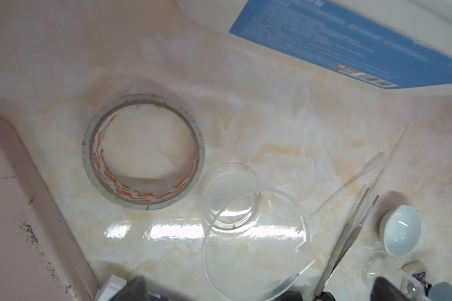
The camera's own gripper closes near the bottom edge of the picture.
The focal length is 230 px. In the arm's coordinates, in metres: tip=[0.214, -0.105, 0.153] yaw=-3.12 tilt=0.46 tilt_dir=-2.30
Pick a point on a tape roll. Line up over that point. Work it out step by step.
Tape roll: at (143, 151)
Spot straight below the gripper: (207, 191)
Error right in the picture ~ -0.054 m
Error up in the picture ~ 0.040 m
Picture right, in the arm's axes = (cos(yaw), sin(yaw)) = (cos(-3.12), sin(-3.12)) = (-1.000, -0.022)
Picture up, in the arm's axes = (-sin(yaw), cos(yaw)) = (0.022, -1.000)
Move = error right * picture right + error up * picture up = -0.054 * (-1.000, -0.022) + 0.040 * (0.022, -1.000) = (0.055, -0.039) m
Target = tip + move = (0.214, -0.105) + (0.055, -0.039) = (0.269, -0.144) m
Length of the move = sqrt(0.055**2 + (-0.039)**2) = 0.067 m
Lined up before the move (within 0.02 m)? 0.067 >= 0.02, so no
